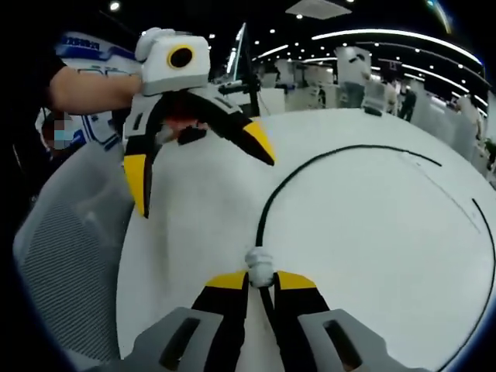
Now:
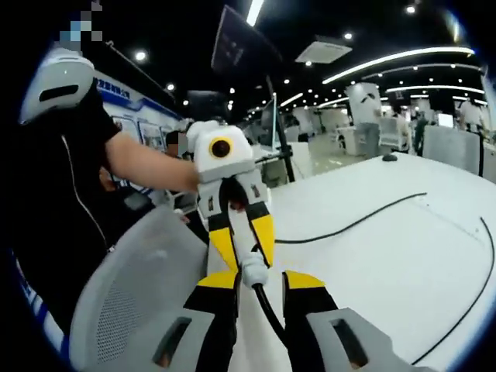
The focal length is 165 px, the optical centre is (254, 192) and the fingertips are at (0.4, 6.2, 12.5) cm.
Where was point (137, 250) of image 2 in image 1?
[59, 200]
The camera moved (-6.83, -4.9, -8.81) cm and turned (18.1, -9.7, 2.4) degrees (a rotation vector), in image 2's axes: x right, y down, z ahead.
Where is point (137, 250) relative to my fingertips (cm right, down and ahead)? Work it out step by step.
Same point in image 1: (59, 200)
Lens distortion: too large to triangulate
Estimated depth ~ 22.4 cm
Right of the camera ~ -20.7 cm
Down from the camera ~ 10.3 cm
From the fingertips = (right, down, depth) - fingertips = (-20.7, 10.3, 22.4) - (0.4, 6.2, 12.5) = (-21.1, 4.1, 9.9) cm
Between the fingers? no
